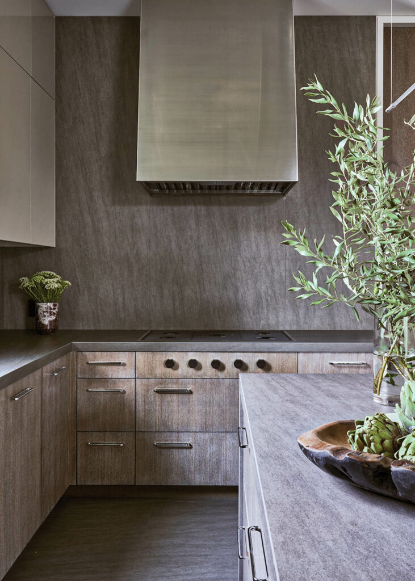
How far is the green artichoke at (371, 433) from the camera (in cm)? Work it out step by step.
Endpoints: (347, 435), (402, 435)
Physical span ≈ 9.7 cm
Apparent span = 402 - 347 = 55 px
Focal length ≈ 470 px
Depth = focal length * physical span / apparent span = 470 * 9.7 / 55 = 82.9 cm
